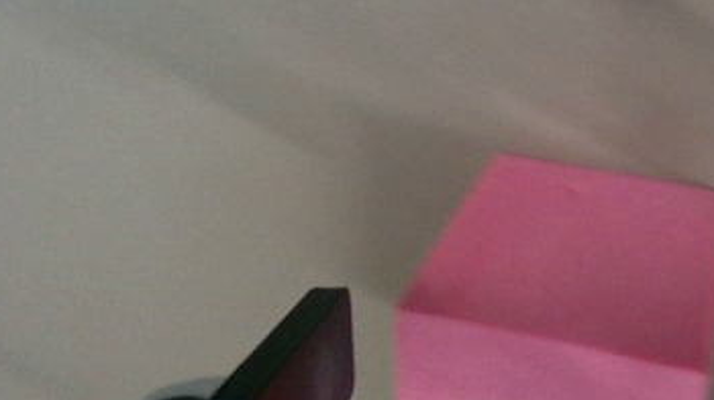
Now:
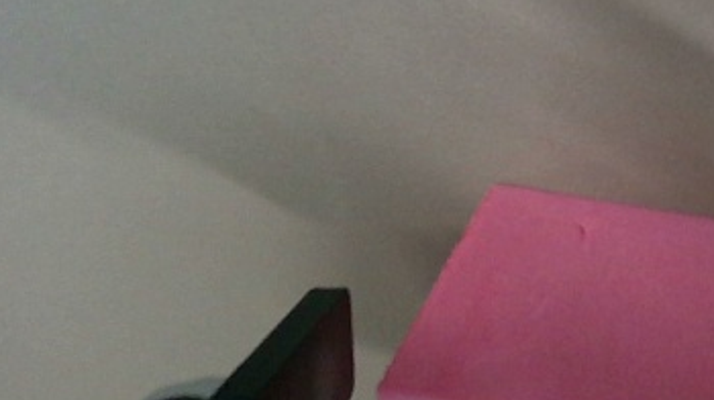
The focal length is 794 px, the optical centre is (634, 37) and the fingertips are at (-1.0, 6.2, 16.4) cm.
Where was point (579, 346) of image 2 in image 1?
[568, 283]
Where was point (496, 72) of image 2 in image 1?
[504, 45]
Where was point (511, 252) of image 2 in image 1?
[510, 207]
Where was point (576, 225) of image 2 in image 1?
[568, 188]
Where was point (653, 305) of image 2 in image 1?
[634, 254]
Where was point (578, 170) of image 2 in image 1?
[573, 139]
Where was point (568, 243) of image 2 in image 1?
[561, 203]
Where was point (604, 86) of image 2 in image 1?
[601, 62]
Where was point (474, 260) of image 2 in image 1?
[478, 212]
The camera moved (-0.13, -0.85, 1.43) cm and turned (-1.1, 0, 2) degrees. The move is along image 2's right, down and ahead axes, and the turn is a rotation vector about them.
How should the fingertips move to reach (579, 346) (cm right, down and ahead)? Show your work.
Same point in image 1: (568, 283)
Lens distortion: small
Without the rotation = (568, 283) rotated by (1.1, 0, -2) degrees = (577, 269)
Parallax in y = 269 - 346 = -77 px
Pixels from centre = 269 - 37 = 232 px
Depth = (focal length * move down - pixels from centre * move ahead) / parallax = (794 * (-0.85) - 232 * 1.43) / (-77) = (-674.9 - 331.76) / (-77) = -1006.66 / (-77) = 13.1 cm
Right of the camera = (x - centre x) * depth / focal length = (579 - 634) * 13.1 / 794 = -0.9 cm
Down from the camera = (y - centre y) * depth / focal length = (346 - 37) * 13.1 / 794 = 5.1 cm
From the fingertips = (right, down, depth) - fingertips = (-0.9, 5.1, 13.1) - (-1.0, 6.2, 16.4) = (0.1, -1.1, -3.3) cm
Between the fingers? maybe
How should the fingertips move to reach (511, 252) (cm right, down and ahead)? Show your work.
Same point in image 1: (510, 207)
Lens distortion: small
Without the rotation = (510, 207) rotated by (1.1, 0, -2) degrees = (516, 195)
Parallax in y = 195 - 252 = -57 px
Pixels from centre = 195 - 37 = 158 px
Depth = (focal length * move down - pixels from centre * move ahead) / parallax = (794 * (-0.85) - 158 * 1.43) / (-57) = (-674.9 - 225.94) / (-57) = -900.84 / (-57) = 15.8 cm
Right of the camera = (x - centre x) * depth / focal length = (511 - 634) * 15.8 / 794 = -2.4 cm
Down from the camera = (y - centre y) * depth / focal length = (252 - 37) * 15.8 / 794 = 4.3 cm
From the fingertips = (right, down, depth) - fingertips = (-2.4, 4.3, 15.8) - (-1.0, 6.2, 16.4) = (-1.4, -1.9, -0.6) cm
Between the fingers? no
